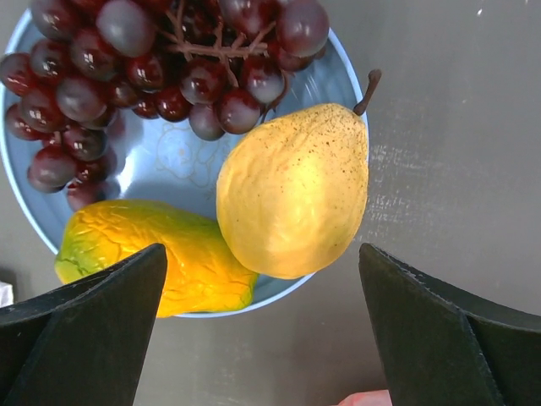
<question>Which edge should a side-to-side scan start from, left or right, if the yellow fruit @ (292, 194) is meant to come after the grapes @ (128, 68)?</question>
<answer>Left</answer>
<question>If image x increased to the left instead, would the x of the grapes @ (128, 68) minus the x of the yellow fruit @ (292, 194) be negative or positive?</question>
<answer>Positive</answer>
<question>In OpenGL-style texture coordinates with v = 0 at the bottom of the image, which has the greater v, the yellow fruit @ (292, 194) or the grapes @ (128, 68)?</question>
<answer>The grapes</answer>
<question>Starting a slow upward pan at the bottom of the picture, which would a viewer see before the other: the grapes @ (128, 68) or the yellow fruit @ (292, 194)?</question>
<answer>The yellow fruit</answer>
